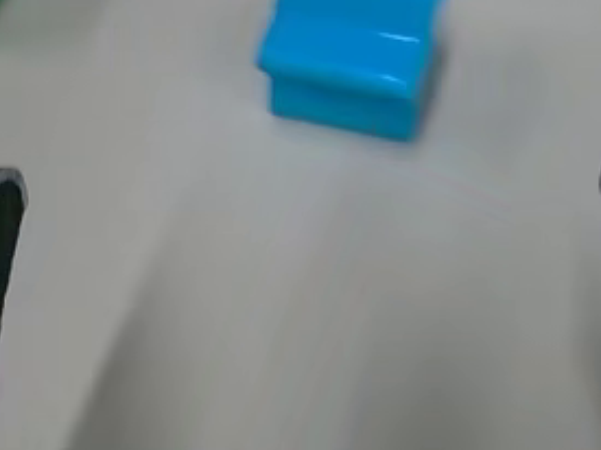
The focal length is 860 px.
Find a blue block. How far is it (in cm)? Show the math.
Position in the image: (355, 44)
Opposite edges: (268, 29), (433, 62)
Apparent size = √((433 - 268)² + (62 - 29)²) = 168 px
True size ≈ 3.2 cm
Depth = focal length · true size / apparent size = 860 · 3.2 / 168 = 16.4 cm
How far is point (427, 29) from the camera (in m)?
0.16
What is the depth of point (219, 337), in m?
0.14
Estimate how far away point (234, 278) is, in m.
0.15
